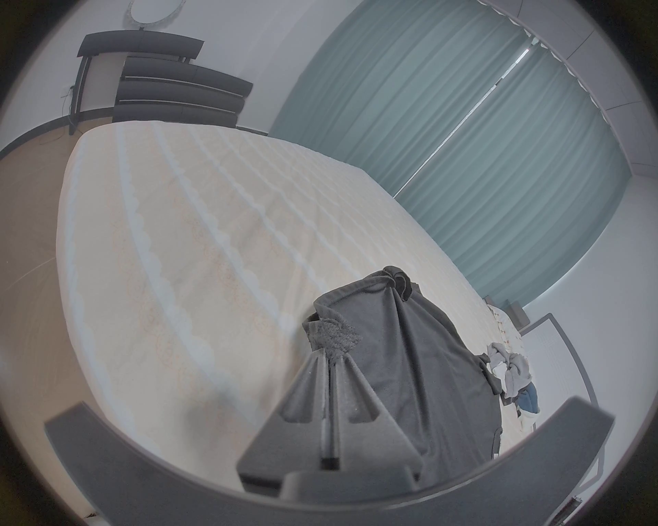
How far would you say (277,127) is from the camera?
5.584 feet

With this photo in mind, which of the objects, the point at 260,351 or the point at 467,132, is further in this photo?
the point at 467,132

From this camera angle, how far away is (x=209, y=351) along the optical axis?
0.11 meters

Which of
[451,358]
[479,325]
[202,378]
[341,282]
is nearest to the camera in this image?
[202,378]

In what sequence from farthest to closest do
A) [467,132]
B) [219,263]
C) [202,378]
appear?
[467,132], [219,263], [202,378]

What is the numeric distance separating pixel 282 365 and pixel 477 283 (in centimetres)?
188.1

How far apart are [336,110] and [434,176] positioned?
108.8 cm

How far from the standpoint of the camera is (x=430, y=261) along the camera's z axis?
64.5 centimetres

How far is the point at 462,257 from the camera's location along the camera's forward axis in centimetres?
134.1

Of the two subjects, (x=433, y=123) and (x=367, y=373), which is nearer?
(x=367, y=373)

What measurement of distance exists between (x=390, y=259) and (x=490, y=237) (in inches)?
57.84

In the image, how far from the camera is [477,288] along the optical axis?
1.36 m

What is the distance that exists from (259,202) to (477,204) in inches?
64.44

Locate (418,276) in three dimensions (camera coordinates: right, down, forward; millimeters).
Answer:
(248, 35, 452)

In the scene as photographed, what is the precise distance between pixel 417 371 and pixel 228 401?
0.22 m

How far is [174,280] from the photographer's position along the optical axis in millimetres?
120

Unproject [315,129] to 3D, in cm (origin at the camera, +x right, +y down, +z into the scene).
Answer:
(-12.5, -134.1, 152.3)

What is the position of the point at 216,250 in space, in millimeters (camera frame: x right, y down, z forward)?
(-113, -13, 163)

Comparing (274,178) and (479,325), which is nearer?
(274,178)

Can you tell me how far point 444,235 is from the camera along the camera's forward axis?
1357 millimetres

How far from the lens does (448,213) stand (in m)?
1.28

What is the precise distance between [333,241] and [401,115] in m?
1.57

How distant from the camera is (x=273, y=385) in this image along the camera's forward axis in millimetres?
119
